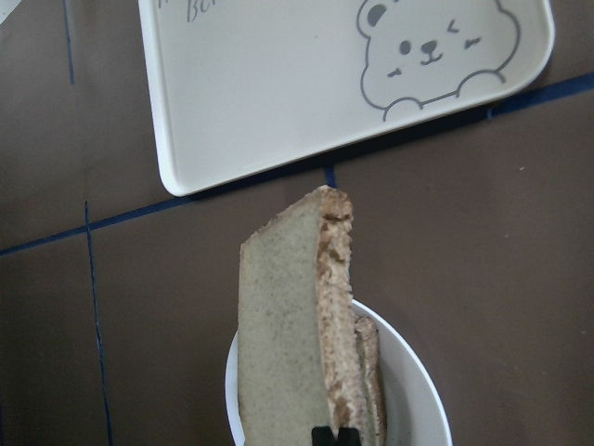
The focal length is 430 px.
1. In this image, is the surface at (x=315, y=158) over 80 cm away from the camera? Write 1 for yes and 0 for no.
0
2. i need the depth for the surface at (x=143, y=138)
~52 cm
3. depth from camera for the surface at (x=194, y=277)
~46 cm
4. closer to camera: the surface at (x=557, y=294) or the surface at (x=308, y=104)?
the surface at (x=557, y=294)
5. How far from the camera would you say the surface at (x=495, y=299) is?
~28 cm
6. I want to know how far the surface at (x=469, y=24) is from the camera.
~28 cm
